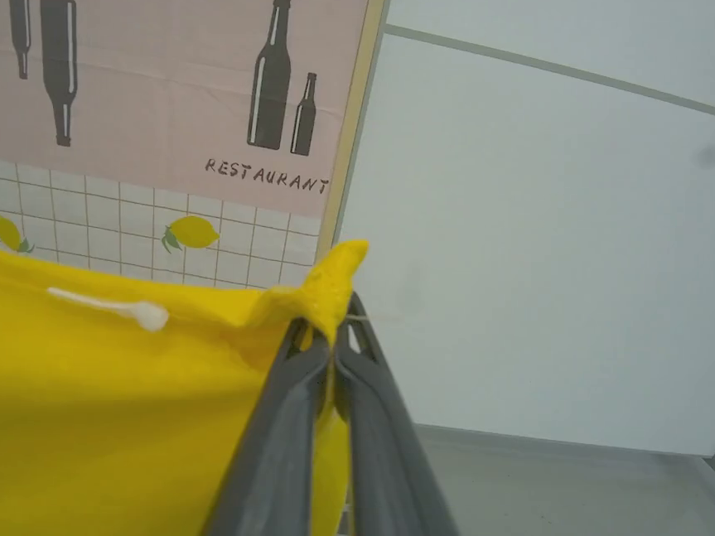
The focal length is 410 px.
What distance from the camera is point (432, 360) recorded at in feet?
3.115

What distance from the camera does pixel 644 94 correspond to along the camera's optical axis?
74.7 cm

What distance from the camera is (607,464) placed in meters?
1.168

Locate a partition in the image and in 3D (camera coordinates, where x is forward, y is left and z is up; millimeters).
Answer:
(569, 236), at (848, -414, 62)

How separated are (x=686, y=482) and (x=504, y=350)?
716 millimetres

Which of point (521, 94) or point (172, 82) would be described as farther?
point (521, 94)

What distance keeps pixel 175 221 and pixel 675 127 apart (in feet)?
2.890

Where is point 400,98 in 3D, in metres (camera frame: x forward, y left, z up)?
(0.709, -0.074, 0.290)

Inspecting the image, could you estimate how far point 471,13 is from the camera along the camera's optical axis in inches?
26.14

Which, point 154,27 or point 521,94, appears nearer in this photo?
point 154,27

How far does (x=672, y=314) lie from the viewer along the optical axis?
3.125ft

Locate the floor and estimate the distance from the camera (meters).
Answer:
[569, 501], 1.026 meters

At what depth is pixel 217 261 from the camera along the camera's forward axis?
0.618m

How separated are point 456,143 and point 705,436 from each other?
104.5cm

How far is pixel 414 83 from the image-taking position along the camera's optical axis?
2.298 ft

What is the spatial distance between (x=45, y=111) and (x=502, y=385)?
1.023 metres

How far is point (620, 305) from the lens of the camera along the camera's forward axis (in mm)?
929

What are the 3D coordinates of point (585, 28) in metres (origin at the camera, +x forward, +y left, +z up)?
(0.693, -0.372, 0.392)

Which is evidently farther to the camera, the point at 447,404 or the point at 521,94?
the point at 447,404
